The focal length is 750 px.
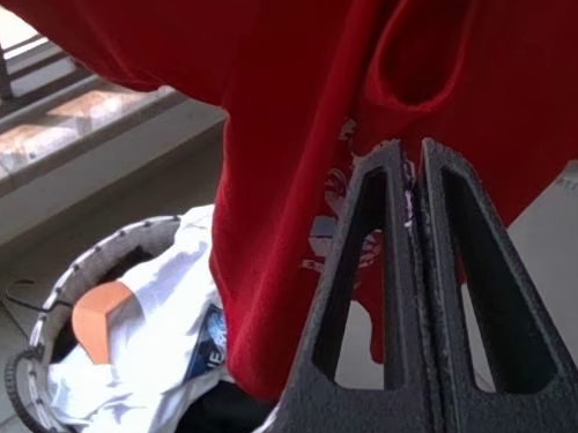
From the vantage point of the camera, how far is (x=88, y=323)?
1.078m

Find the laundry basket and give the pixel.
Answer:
(59, 312)

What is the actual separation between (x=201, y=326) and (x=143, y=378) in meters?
0.121

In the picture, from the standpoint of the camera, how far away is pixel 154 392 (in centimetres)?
103.1

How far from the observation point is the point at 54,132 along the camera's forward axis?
1.353 m

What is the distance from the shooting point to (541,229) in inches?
65.84

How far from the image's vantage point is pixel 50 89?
53.29 inches

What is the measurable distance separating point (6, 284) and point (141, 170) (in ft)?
1.163

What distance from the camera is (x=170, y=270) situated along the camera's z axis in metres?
1.157

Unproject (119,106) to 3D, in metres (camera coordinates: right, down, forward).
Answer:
(-0.308, -0.203, 1.404)

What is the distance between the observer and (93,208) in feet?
5.153

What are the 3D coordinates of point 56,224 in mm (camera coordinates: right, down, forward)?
(-458, 15, 1525)

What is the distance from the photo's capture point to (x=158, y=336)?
1.118 metres
